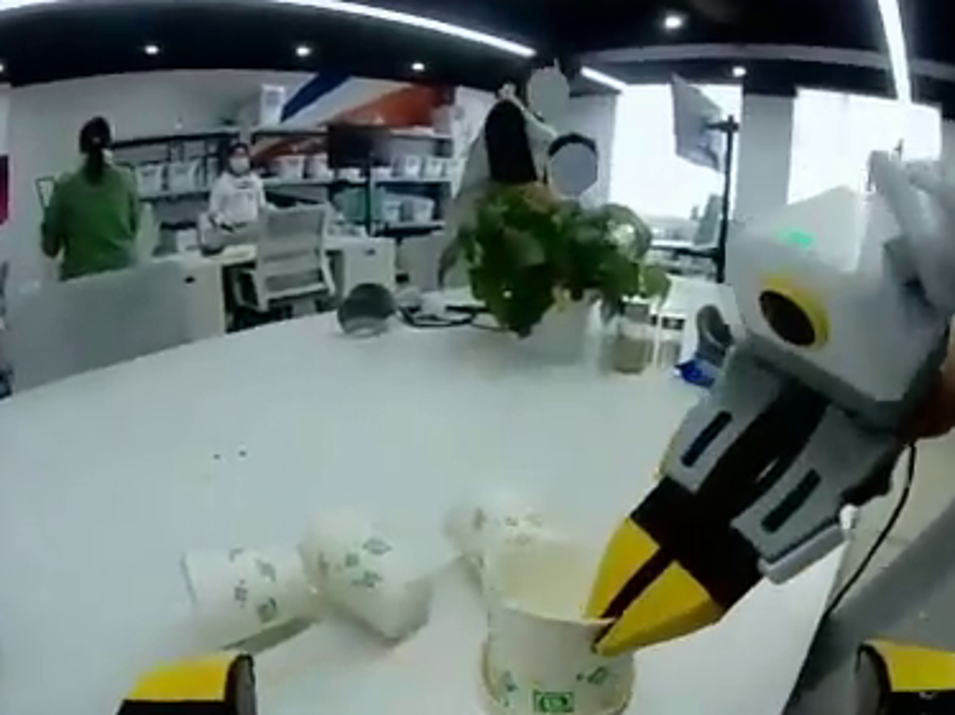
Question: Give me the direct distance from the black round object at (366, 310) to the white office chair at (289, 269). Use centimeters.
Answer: 208.4

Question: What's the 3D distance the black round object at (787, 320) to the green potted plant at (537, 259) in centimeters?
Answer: 68.4

